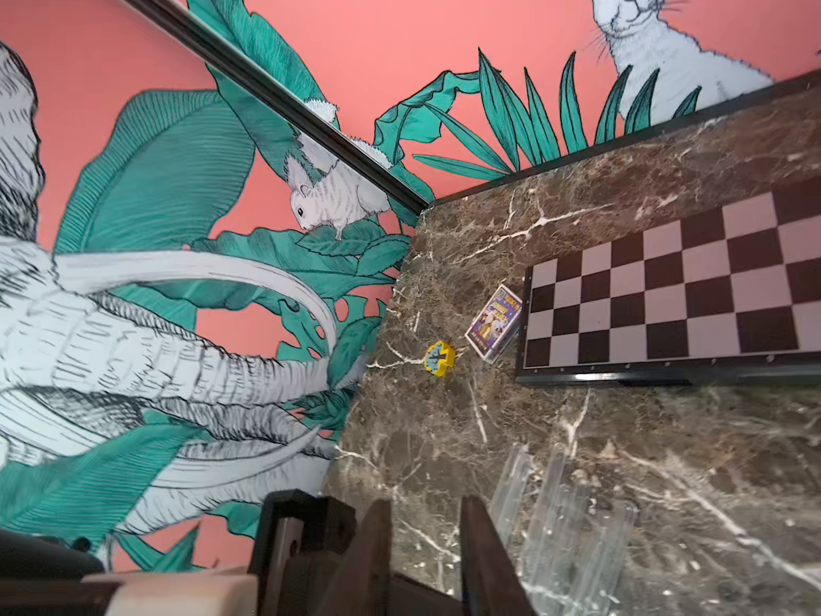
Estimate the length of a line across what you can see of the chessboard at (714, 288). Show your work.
Physical size ≈ 14.4 cm
Edge pixels: (712, 209), (717, 382)
Size in the image = √((717 - 712)² + (382 - 209)²) = 173 px
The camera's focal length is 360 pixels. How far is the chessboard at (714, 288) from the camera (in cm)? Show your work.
Depth = focal length · physical size / size in the image = 360 · 14.4 / 173 = 30.0 cm
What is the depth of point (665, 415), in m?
0.316
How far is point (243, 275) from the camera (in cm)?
66.1
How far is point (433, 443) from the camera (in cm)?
51.8
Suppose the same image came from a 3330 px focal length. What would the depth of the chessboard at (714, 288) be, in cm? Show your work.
Depth = focal length · physical size / size in the image = 3330 · 14.4 / 173 = 277.2 cm
